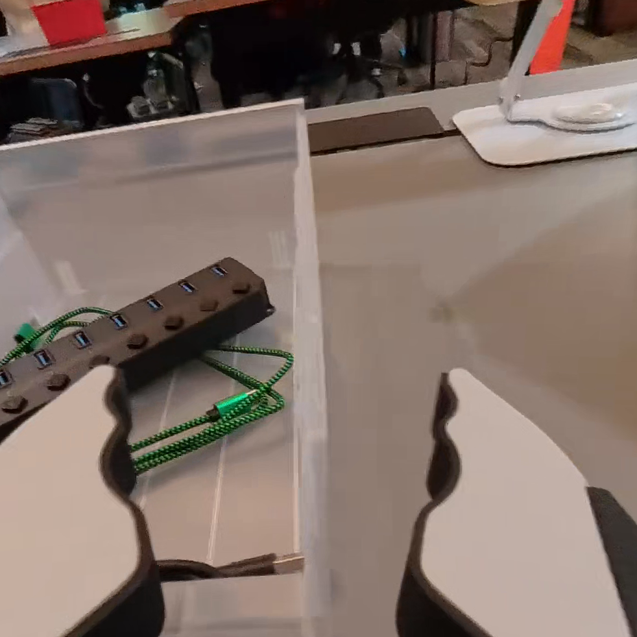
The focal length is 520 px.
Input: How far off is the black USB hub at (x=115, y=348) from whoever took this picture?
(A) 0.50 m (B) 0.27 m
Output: B
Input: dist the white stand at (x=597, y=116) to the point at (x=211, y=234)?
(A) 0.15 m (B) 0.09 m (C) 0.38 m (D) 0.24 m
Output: C
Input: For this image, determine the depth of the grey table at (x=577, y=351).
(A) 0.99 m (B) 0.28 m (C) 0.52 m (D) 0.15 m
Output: B
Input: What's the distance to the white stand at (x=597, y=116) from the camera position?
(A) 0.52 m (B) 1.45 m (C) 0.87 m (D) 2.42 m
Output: A
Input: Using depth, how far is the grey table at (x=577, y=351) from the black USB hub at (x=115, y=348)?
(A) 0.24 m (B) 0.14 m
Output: A
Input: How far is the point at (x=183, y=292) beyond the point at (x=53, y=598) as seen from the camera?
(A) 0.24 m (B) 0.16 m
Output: A
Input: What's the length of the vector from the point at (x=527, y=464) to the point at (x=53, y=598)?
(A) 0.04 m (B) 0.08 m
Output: B
